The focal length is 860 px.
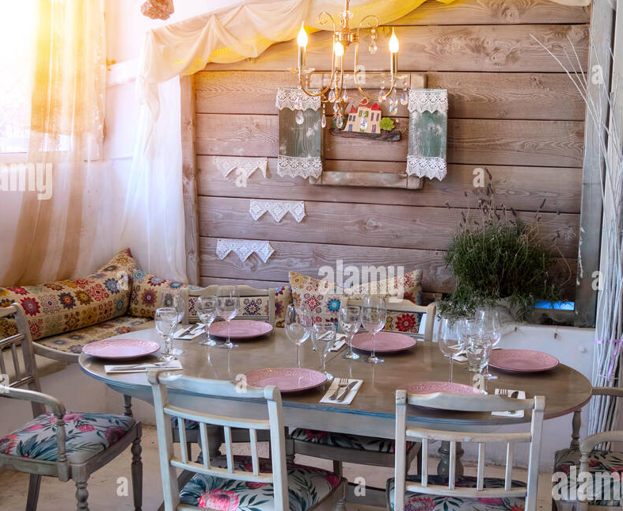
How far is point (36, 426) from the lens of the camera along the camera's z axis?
3.30m

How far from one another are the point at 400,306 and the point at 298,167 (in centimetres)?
128

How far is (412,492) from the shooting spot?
2434mm

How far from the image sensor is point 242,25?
4.66m

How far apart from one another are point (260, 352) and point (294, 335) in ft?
0.76

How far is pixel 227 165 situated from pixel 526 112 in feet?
5.56

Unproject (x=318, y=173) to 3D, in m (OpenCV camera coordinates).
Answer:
(0.04, -0.44, 4.68)

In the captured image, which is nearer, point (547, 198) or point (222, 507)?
point (222, 507)

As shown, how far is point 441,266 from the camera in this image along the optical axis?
4.57 metres

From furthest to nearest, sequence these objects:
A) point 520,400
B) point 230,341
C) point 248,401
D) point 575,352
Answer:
point 575,352 → point 230,341 → point 248,401 → point 520,400

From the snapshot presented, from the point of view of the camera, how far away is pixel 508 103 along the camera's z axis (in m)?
4.35

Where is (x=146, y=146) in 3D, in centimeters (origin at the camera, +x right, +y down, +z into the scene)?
(-92, -61, 497)

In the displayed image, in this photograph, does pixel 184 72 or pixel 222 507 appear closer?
pixel 222 507

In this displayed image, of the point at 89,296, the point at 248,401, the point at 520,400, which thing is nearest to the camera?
the point at 520,400

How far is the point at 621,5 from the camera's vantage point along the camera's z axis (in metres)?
3.63

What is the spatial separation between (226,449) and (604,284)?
6.68ft

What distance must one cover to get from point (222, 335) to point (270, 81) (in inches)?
74.1

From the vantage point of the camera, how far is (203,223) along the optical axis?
5.08m

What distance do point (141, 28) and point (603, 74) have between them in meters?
2.67

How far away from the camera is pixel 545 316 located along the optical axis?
425 centimetres

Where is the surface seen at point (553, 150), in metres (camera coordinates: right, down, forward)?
(1.21, -0.52, 4.28)

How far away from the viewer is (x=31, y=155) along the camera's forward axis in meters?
4.59

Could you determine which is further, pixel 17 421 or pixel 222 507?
pixel 17 421
